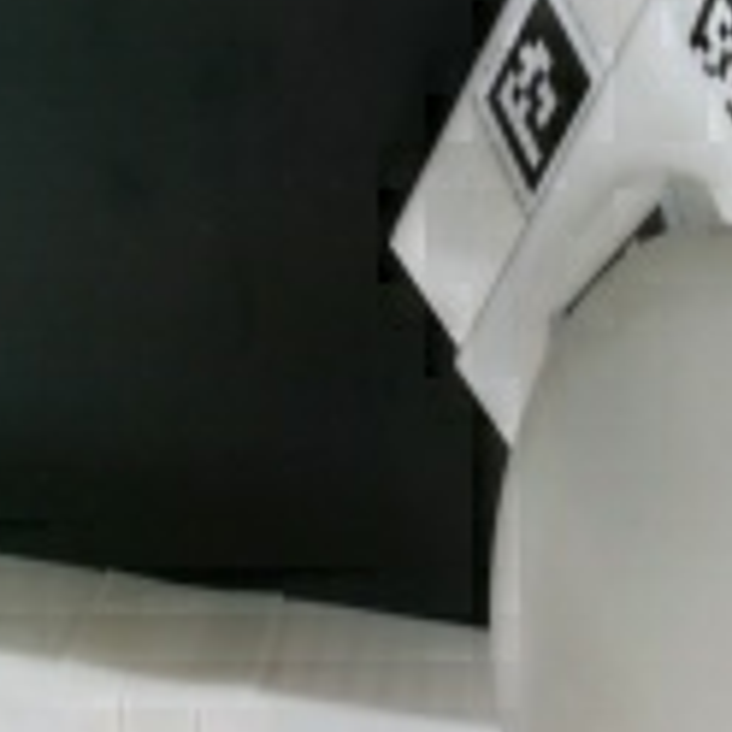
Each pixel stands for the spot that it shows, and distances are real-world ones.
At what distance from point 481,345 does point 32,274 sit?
0.14 metres

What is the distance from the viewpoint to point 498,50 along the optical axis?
222 mm

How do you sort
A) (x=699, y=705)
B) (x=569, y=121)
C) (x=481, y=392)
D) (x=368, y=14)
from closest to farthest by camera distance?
(x=699, y=705), (x=481, y=392), (x=569, y=121), (x=368, y=14)

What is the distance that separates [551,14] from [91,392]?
0.458ft

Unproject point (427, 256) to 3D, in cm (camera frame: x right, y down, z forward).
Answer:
(1.6, -1.6, 23.6)

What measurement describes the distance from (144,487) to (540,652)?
0.601ft

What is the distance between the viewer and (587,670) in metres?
0.10

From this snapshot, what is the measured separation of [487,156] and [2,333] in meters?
0.14

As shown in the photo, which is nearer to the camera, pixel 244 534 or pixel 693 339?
pixel 693 339

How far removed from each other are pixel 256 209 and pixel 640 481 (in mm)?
163

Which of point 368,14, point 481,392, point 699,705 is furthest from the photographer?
point 368,14

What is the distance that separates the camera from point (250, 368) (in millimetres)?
261

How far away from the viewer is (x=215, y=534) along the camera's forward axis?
10.73 inches

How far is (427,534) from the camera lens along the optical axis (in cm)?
26.2

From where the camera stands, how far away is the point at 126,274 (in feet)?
0.86

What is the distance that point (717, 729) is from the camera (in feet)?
0.32

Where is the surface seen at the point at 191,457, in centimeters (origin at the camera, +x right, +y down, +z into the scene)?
(-4.8, 1.5, 26.9)

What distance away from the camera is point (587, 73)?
0.692 feet

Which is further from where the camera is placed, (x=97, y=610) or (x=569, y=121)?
(x=97, y=610)

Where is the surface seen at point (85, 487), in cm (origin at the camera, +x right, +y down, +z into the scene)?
(-7.9, 2.0, 27.6)

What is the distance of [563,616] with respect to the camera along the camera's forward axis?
0.11 metres

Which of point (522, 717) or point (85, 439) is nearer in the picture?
point (522, 717)

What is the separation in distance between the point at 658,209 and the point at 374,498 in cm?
11.9
